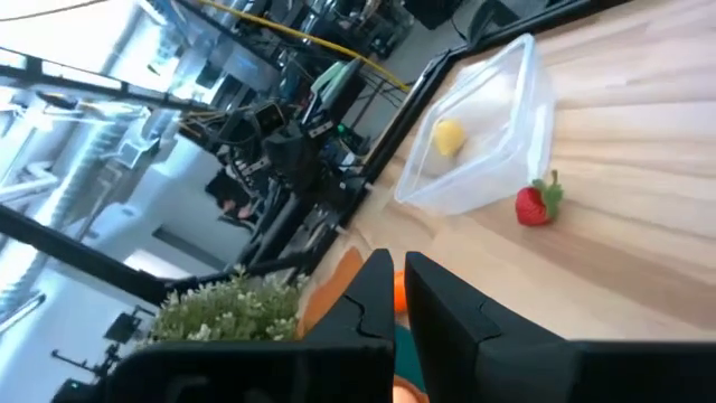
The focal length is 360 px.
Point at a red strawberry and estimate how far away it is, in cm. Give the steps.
Location: (538, 200)
Edges: (531, 185), (550, 221)
Apparent size = √((550 - 531)² + (221 - 185)²) = 41 px
Physical size ≈ 3.2 cm
Distance from the camera = focal length · physical size / apparent size = 360 · 3.2 / 41 = 28.1 cm
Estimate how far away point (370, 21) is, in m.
4.712
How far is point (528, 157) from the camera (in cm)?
30.8
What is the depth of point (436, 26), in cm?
442.3
